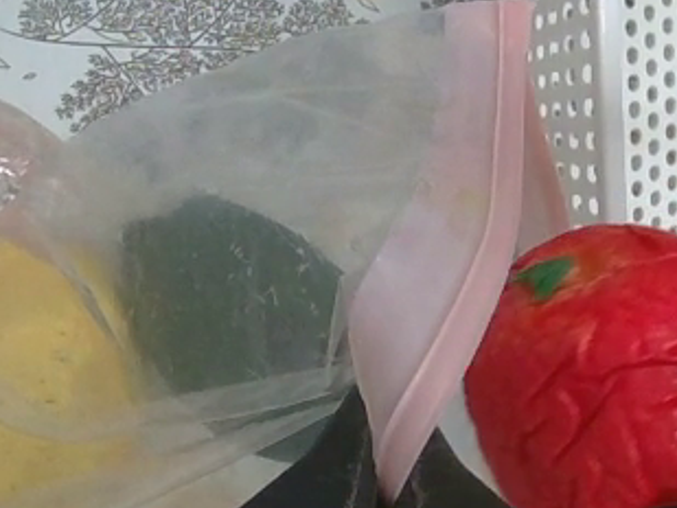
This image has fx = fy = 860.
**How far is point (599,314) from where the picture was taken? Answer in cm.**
Approx. 15.3 centimetres

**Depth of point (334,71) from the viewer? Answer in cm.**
Approx. 32.9 centimetres

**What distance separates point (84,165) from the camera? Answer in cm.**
Approx. 30.1 centimetres

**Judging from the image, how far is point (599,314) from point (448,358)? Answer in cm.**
Approx. 4.3 centimetres

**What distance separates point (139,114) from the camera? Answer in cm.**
Approx. 30.8 centimetres

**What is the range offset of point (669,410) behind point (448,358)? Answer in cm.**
Approx. 2.0 centimetres

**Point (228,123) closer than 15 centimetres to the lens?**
Nope

